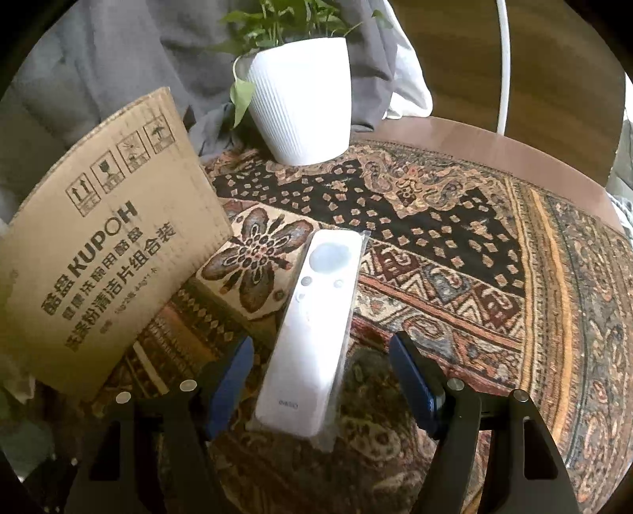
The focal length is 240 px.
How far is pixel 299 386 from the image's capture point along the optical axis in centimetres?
11.4

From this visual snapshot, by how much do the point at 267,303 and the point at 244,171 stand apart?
0.216 metres

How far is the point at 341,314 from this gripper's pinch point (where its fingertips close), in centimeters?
1.8

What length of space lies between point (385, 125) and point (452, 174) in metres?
0.185

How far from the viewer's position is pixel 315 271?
0.160 m

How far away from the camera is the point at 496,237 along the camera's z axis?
162 mm

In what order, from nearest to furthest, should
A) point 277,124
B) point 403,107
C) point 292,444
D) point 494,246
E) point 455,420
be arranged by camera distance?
point 455,420 < point 292,444 < point 494,246 < point 277,124 < point 403,107

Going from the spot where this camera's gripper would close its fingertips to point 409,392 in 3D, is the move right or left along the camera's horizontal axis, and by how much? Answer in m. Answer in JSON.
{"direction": "right", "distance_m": 0.034}

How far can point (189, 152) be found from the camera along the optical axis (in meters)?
0.142

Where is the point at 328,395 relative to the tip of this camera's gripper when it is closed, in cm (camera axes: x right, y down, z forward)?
(0.3, 2.5, -1.8)

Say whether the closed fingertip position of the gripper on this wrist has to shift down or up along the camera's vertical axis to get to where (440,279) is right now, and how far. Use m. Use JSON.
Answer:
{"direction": "up", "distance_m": 0.031}

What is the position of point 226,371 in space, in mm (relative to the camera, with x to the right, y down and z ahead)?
(-35, 38, 82)

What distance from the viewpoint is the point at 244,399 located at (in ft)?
0.407

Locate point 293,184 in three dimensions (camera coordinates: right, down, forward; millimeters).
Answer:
(-30, -97, 257)

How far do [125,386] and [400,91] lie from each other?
0.573m

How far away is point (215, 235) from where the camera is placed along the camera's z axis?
7.87 inches

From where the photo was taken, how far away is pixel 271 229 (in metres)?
0.213

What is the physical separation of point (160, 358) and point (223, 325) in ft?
0.204

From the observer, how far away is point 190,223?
17.2cm

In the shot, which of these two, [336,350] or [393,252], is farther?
[393,252]

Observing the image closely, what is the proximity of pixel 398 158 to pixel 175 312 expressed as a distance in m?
0.285

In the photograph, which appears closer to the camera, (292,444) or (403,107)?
(292,444)

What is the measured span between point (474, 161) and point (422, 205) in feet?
0.438

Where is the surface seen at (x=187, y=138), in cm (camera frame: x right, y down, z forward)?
(-9.5, -9.5, 13.6)

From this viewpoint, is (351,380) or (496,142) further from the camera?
(496,142)

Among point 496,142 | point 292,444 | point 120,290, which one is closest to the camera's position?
point 292,444

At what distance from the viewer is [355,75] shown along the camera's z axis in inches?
11.19
